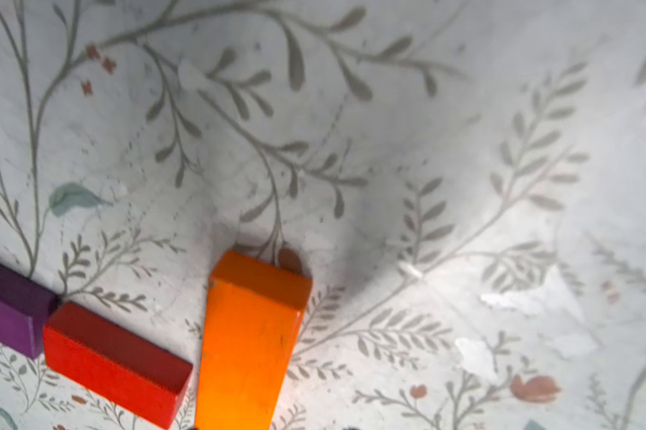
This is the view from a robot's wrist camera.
Not the length, the width: how wide is the red bar located at (94, 352)?
A. 3.0 cm B. 1.8 cm
Answer:
A.
What would a ruler say the red bar located at (94, 352) is, lengthwise?
A. 3.1 cm B. 12.0 cm C. 6.1 cm
Answer:
C.
Estimate, in the real 3D scene, the distance from the long orange bar located at (258, 296) to the red bar located at (94, 352).
A. 8.2 cm B. 11.8 cm
Answer:
A.
Ranking the long orange bar located at (258, 296) and the red bar located at (94, 352) by distance from the camera, which comes out farther?
A. the long orange bar B. the red bar
Answer:
B.
